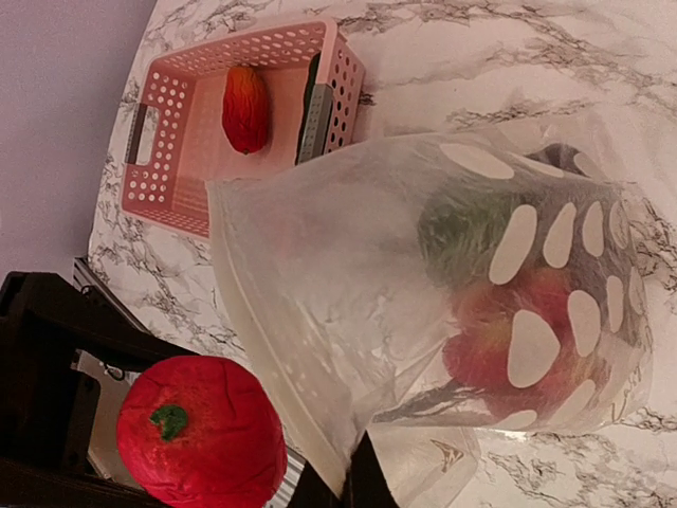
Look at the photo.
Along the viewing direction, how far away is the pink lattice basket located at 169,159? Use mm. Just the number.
462

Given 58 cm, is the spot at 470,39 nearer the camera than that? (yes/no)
yes

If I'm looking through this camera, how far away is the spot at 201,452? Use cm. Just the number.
9.0

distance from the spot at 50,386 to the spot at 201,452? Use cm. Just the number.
9.3

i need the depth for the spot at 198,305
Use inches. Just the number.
17.9

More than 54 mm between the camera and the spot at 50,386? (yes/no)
yes

